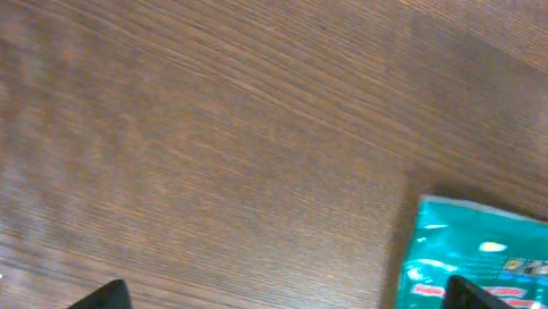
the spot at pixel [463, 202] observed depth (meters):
0.280
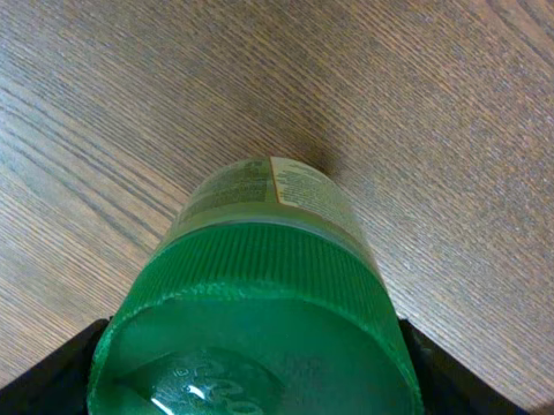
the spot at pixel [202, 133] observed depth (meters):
0.161
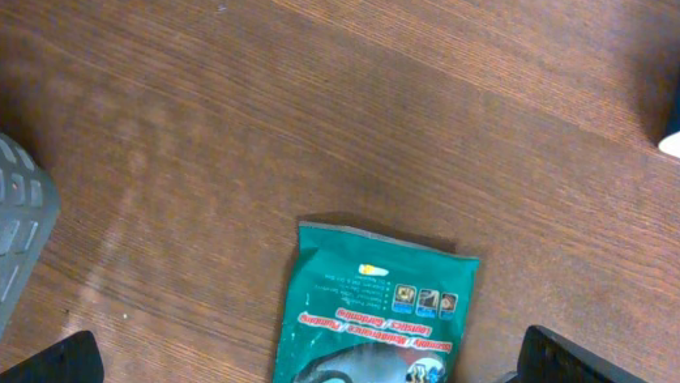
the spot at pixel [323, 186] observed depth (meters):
0.342
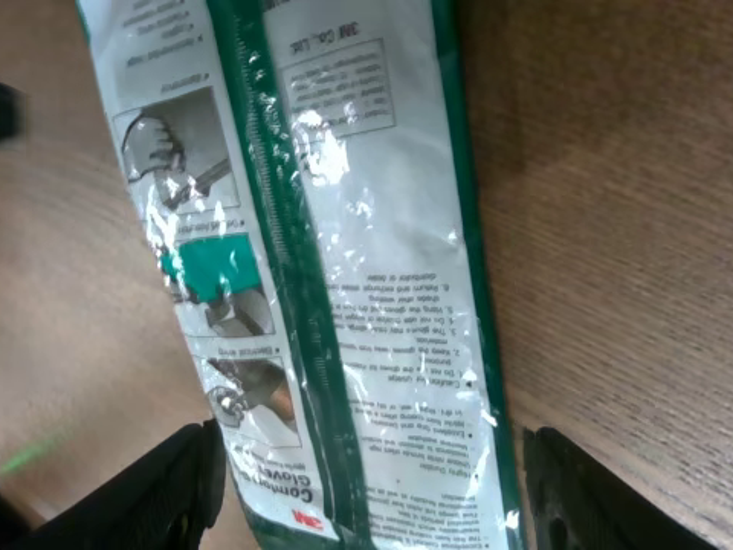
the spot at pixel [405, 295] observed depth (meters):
0.150
